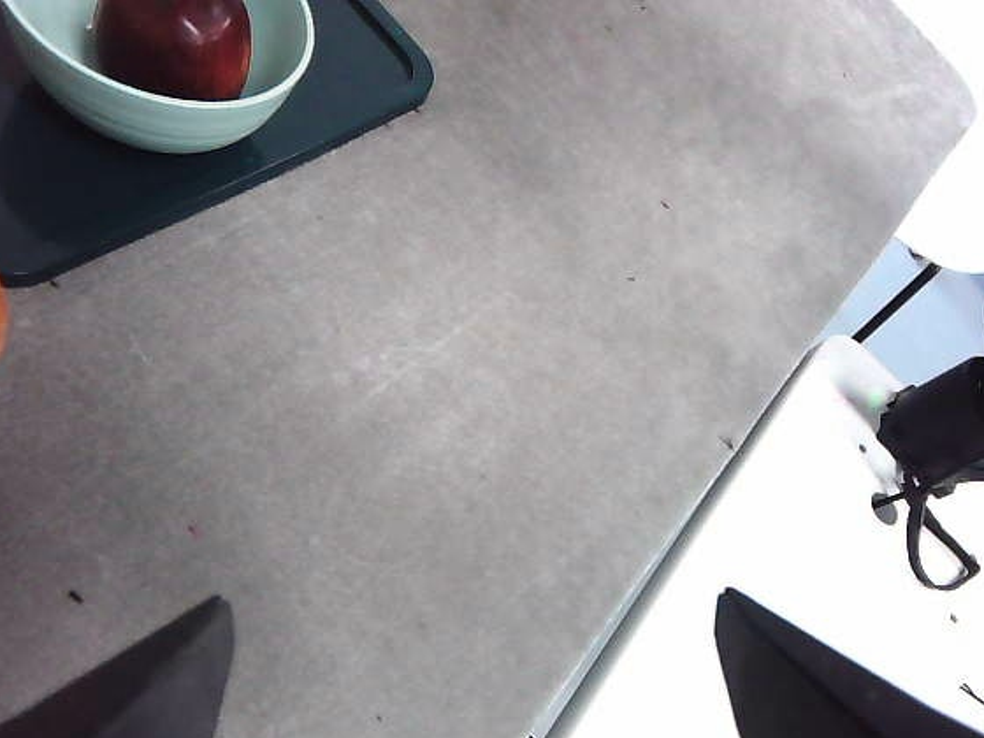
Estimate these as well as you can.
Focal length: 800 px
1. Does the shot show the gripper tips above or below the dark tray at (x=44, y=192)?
The gripper tips appear below the dark tray at (x=44, y=192) in the shot.
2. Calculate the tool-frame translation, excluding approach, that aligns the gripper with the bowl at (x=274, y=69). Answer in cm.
To line the gripper up with the bowl at (x=274, y=69) in its own frame, it should move 9.1 cm left and 9.4 cm up.
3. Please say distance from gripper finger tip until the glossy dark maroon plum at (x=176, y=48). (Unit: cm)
Estimated at 28.4 cm.
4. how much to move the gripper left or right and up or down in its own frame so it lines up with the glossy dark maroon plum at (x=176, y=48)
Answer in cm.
Move the gripper 11.8 cm left and 9.8 cm up.
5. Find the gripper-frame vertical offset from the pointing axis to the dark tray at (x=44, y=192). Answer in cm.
The up/down move of the end effector in its own frame that lines it up with the dark tray at (x=44, y=192) is 4.5 cm up.
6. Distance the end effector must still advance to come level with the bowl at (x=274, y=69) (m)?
Estimated 0.284 m.
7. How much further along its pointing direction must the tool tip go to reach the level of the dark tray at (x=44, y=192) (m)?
0.226 m along the approach axis.
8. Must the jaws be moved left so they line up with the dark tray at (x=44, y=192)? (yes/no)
Yes
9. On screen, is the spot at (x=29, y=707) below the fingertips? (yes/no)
Yes.
